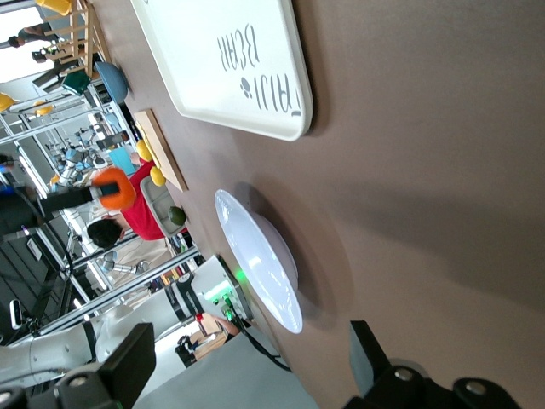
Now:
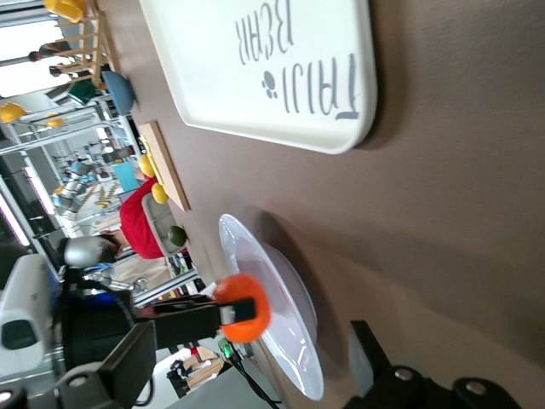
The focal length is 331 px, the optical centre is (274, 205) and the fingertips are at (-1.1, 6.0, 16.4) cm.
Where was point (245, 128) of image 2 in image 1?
[230, 120]
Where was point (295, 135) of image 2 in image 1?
[266, 127]
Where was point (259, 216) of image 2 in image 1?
[247, 190]
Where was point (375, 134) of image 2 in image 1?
[315, 126]
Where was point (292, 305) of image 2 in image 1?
[277, 263]
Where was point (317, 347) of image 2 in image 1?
[297, 292]
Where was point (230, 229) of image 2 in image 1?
[224, 203]
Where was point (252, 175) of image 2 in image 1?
[238, 156]
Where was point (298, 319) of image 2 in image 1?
[282, 273]
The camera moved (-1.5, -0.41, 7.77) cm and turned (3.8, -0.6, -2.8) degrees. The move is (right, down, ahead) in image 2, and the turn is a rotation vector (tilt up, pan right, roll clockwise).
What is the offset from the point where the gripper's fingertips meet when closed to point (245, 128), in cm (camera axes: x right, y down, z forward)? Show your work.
Same point in image 1: (230, 120)
Lens distortion: small
Corrected for the turn = (230, 120) rotated by (-3.8, 0.6, 2.8) degrees = (238, 141)
Parallax in y = 141 - 128 = 13 px
Pixels from centre = 141 - 205 = -64 px
Depth = (focal length * move down - pixels from centre * move ahead) / parallax = (331 * (-0.41) - (-64) * 7.77) / 13 = (-135.71 - (-497.28)) / 13 = 361.57 / 13 = 27.8 cm
Right of the camera = (x - centre x) * depth / focal length = (245 - 274) * 27.8 / 331 = -2.4 cm
Down from the camera = (y - centre y) * depth / focal length = (128 - 205) * 27.8 / 331 = -6.5 cm
From the fingertips = (right, down, depth) - fingertips = (-2.4, -6.5, 27.8) - (-1.1, 6.0, 16.4) = (-1.3, -12.5, 11.4) cm
Would closing now pinch that exact spot? no
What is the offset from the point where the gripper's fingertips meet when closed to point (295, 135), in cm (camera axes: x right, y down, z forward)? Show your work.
Same point in image 1: (266, 127)
Lens distortion: small
Corrected for the turn = (266, 127) rotated by (-3.8, 0.6, 2.8) degrees = (273, 150)
Parallax in x = 273 - 295 = -22 px
Pixels from centre = 273 - 274 = -1 px
Depth = (focal length * move right - pixels from centre * move ahead) / parallax = (331 * (-1.5) - (-1) * 7.77) / (-22) = (-496.5 - (-7.77)) / (-22) = -488.73 / (-22) = 22.2 cm
Right of the camera = (x - centre x) * depth / focal length = (295 - 274) * 22.2 / 331 = 1.4 cm
Down from the camera = (y - centre y) * depth / focal length = (135 - 205) * 22.2 / 331 = -4.7 cm
From the fingertips = (right, down, depth) - fingertips = (1.4, -4.7, 22.2) - (-1.1, 6.0, 16.4) = (2.5, -10.7, 5.8) cm
Would closing now pinch that exact spot? no
